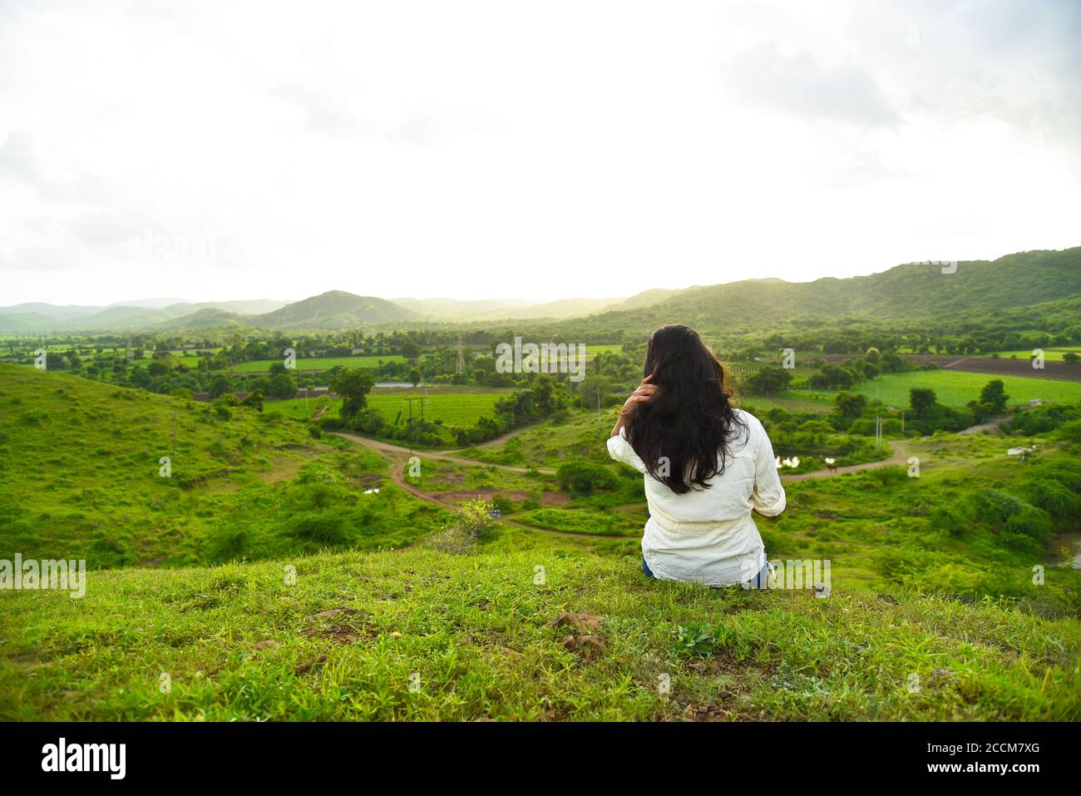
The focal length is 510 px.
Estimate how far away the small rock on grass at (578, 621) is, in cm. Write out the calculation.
Endpoints: (558, 615), (602, 628)
Physical size ≈ 37.4 cm
Size in the image = √((602 − 558)² + (628 − 615)²) = 46 px
Distance from the camera = focal length × physical size / size in the image = 510 × 37.4 / 46 = 414.7 cm
